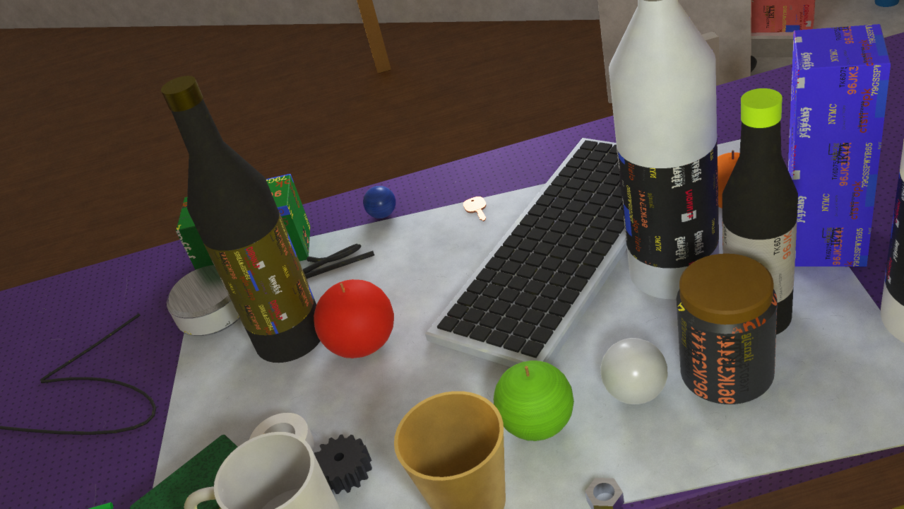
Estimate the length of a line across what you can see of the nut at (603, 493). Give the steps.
Actual size ≈ 2.8 cm
Opposite edges: (585, 493), (622, 493)
Size in pixels = 622 − 585 = 37 px
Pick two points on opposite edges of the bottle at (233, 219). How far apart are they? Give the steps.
Actual size ≈ 7.4 cm
Opposite edges: (200, 235), (274, 200)
Size in pixels = √((274 − 200)² + (235 − 200)²) = 82 px
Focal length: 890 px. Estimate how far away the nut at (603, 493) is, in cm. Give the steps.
Depth = focal length × actual size ÷ size in pixels = 890 × 2.8 ÷ 37 = 67.4 cm
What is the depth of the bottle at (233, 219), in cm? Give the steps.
Depth = focal length × actual size ÷ size in pixels = 890 × 7.4 ÷ 82 = 80.3 cm
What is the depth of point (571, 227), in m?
0.950
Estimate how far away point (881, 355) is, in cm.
76.0
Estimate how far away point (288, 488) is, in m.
0.770
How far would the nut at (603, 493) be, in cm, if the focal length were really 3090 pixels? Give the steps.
Depth = focal length × actual size ÷ size in pixels = 3090 × 2.8 ÷ 37 = 233.8 cm
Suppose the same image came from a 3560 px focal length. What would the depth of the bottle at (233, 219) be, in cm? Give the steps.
Depth = focal length × actual size ÷ size in pixels = 3560 × 7.4 ÷ 82 = 321.3 cm
